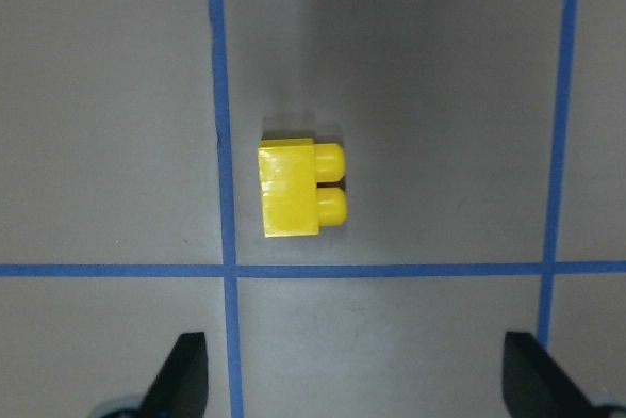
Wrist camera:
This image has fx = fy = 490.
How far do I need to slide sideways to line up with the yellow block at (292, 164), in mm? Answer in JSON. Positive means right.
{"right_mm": -32}
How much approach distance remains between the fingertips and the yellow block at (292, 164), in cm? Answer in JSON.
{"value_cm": 16.8}
